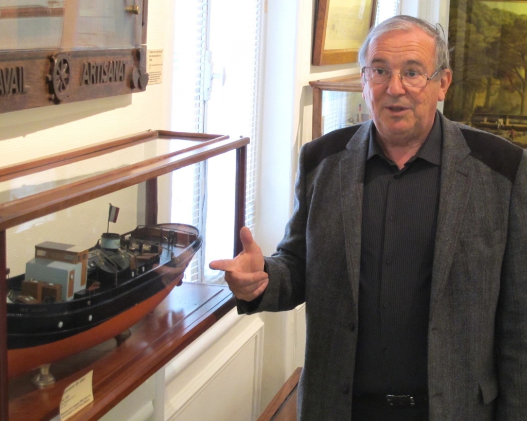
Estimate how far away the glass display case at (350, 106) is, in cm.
311.7
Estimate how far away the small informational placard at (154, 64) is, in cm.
174.6
